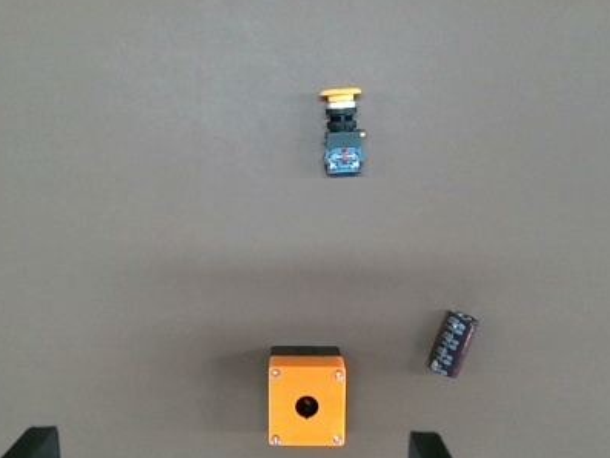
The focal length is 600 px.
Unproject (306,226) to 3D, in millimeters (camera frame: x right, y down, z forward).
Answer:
(1, -2, 598)

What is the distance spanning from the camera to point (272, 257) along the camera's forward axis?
0.601 metres

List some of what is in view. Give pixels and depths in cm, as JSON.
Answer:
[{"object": "orange box", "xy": [306, 397], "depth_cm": 56.0}]

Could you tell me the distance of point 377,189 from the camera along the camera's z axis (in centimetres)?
59.5

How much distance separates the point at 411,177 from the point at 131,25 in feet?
1.019

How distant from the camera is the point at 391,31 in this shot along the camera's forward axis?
1.887 feet

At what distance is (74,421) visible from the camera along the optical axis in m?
0.618

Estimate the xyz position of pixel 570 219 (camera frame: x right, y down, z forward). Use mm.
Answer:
(265, -10, 604)

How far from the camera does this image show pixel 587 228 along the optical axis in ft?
1.986

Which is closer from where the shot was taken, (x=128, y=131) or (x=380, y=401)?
(x=128, y=131)

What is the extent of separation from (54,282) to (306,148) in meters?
0.291

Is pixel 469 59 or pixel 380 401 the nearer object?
pixel 469 59

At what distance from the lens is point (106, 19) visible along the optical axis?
56.6 centimetres

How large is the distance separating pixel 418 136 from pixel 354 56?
3.93 inches

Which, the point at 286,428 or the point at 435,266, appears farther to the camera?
the point at 435,266

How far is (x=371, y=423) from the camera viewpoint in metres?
0.626

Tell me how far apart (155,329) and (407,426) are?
0.282 meters

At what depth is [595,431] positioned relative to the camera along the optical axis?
634 mm
